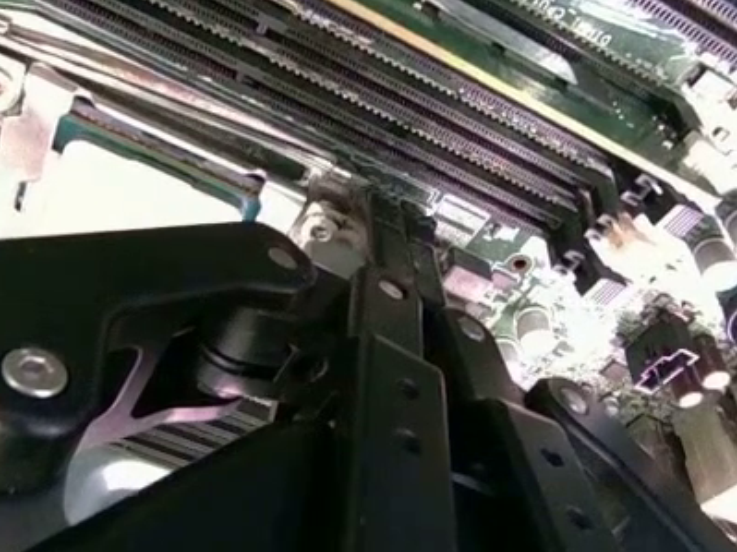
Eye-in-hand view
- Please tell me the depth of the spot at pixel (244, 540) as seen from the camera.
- 0.068m
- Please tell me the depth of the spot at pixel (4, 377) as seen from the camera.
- 0.068m
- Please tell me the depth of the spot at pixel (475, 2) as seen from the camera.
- 0.126m
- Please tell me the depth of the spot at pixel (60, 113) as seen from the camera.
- 0.137m
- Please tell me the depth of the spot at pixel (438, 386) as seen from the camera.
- 0.096m
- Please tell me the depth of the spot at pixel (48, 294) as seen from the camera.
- 0.081m
